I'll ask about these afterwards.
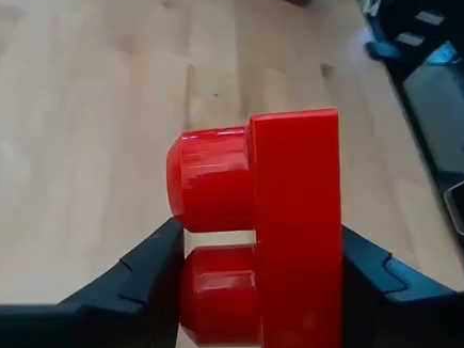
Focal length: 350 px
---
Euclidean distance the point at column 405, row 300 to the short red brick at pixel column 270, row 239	26 mm
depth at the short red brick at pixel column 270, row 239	74 mm
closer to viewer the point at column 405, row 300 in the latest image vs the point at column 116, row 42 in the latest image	the point at column 405, row 300 in the latest image
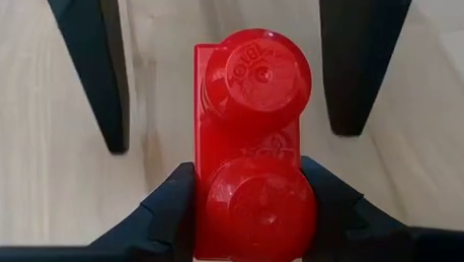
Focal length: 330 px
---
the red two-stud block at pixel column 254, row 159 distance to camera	72 mm
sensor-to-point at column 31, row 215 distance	141 mm
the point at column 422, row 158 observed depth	171 mm
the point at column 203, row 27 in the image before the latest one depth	338 mm
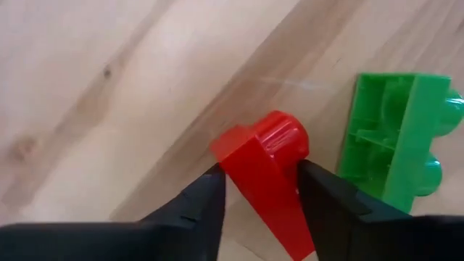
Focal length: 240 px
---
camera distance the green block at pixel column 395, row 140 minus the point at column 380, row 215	36 mm
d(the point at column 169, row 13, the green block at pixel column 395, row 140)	106 mm
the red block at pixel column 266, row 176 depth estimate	84 mm
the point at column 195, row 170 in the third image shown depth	117 mm
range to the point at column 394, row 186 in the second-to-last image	163 mm
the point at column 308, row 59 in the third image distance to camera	107 mm
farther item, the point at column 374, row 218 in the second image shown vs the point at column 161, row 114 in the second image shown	the point at column 161, row 114 in the second image shown
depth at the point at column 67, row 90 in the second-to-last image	170 mm
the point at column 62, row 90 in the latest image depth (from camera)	101 mm
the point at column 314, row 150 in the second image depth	168 mm
